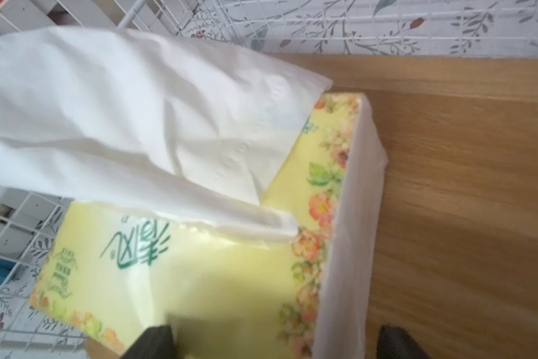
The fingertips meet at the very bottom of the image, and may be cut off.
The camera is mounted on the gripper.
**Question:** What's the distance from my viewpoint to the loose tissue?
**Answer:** 10.8 cm

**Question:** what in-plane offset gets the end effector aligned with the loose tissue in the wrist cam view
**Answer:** left: 5.1 cm / up: 5.3 cm

